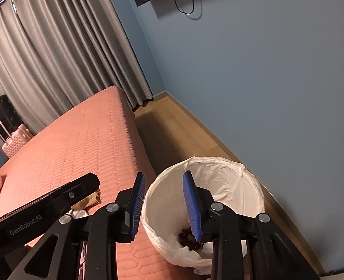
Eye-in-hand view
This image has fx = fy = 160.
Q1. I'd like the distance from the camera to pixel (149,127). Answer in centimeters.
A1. 149.3

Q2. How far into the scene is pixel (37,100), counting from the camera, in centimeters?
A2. 126.7

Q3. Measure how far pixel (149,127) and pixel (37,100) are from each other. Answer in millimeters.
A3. 1346

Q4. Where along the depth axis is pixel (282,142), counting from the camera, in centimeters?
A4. 48.5

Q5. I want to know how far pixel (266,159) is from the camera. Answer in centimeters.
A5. 62.8

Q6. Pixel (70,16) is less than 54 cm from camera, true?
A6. No

